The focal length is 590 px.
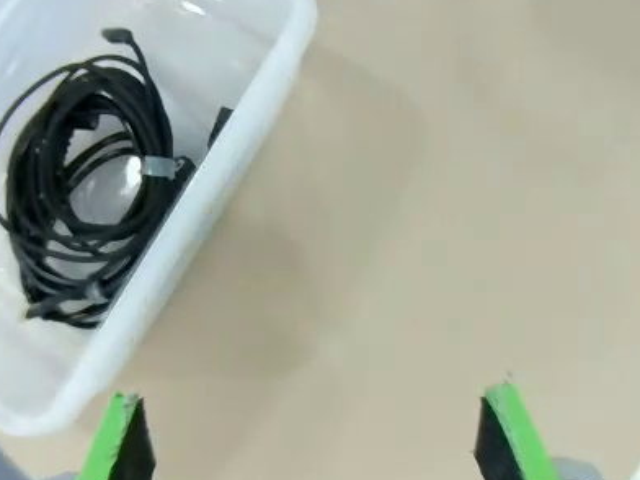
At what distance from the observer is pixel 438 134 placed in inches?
16.59

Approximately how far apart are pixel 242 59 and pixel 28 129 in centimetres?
16.7

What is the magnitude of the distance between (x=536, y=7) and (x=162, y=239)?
1.108 ft

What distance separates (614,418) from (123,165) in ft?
1.361

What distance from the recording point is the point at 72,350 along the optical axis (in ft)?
1.349

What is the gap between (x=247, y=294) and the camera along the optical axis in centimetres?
41.8

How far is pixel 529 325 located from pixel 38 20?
42.0 cm

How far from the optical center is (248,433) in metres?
0.406

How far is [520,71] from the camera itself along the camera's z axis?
16.63 inches

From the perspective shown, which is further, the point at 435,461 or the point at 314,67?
the point at 314,67

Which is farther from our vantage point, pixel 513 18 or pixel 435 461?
pixel 513 18

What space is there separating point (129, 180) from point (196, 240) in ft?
0.241

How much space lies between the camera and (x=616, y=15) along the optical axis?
423mm

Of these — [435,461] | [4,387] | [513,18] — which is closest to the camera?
[4,387]

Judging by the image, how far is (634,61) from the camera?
41.7 centimetres

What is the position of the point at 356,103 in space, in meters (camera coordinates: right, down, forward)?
(0.027, -0.100, 0.428)

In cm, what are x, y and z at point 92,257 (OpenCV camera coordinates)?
(-14.3, 1.0, 35.3)

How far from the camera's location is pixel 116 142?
0.429 metres

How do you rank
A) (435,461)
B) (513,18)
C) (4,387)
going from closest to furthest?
(4,387)
(435,461)
(513,18)

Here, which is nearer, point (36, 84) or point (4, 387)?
point (4, 387)

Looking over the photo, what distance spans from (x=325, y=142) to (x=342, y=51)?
0.074 m

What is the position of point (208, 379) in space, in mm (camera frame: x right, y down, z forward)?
(-80, 100, 413)

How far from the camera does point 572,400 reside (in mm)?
392
